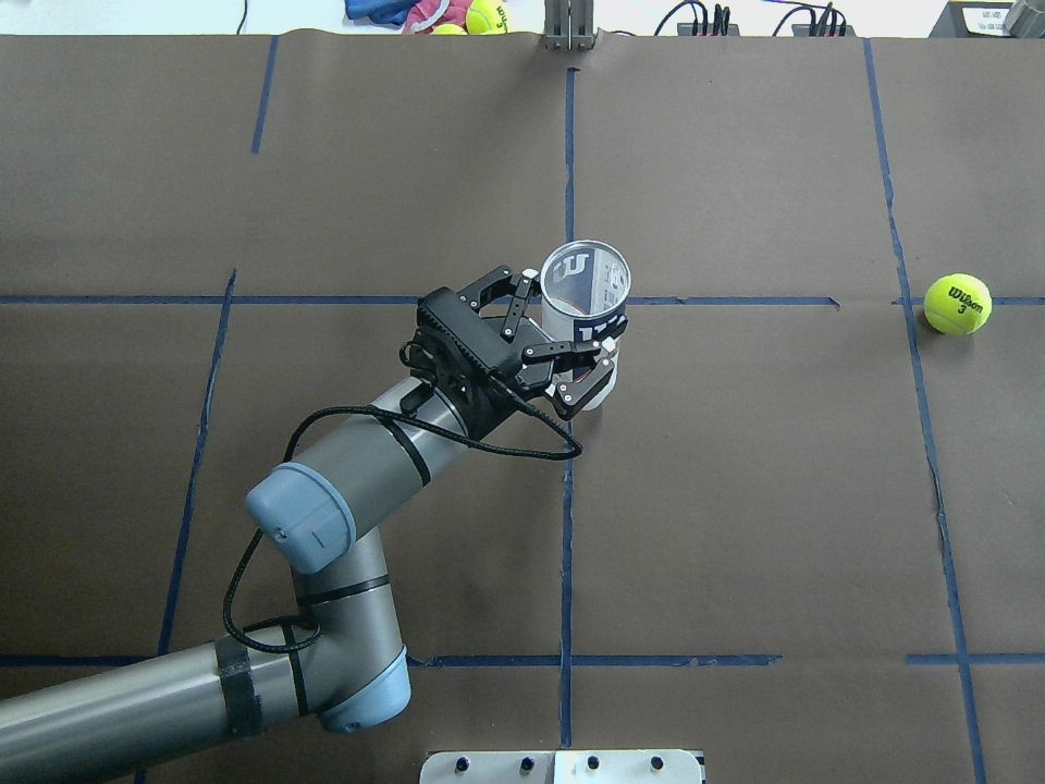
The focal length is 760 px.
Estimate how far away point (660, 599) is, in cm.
77.7
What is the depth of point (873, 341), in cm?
88.5
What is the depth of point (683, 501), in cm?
81.4
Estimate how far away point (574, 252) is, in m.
0.672
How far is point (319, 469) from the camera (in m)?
0.524
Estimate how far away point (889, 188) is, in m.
0.954
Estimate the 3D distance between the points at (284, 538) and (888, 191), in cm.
80.9
